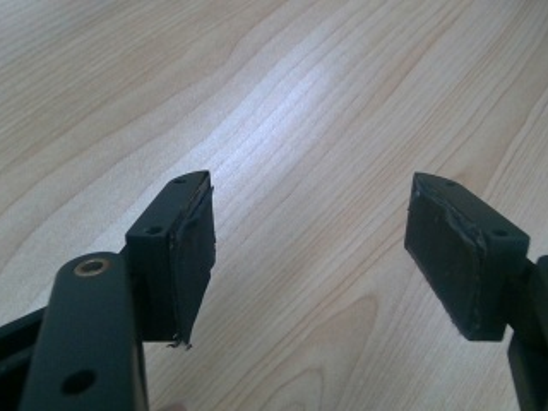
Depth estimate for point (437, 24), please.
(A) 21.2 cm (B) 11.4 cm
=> (A) 21.2 cm
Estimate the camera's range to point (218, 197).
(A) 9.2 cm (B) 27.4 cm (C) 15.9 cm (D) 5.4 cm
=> (C) 15.9 cm
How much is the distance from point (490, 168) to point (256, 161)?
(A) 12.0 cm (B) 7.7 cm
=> (A) 12.0 cm
